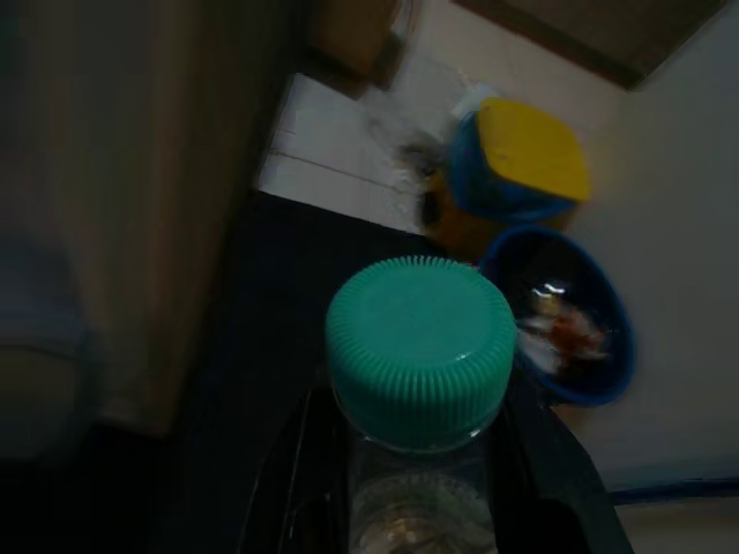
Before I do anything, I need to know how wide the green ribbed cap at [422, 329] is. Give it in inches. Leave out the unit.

1.1

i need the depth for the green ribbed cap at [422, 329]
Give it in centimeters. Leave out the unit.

6.8

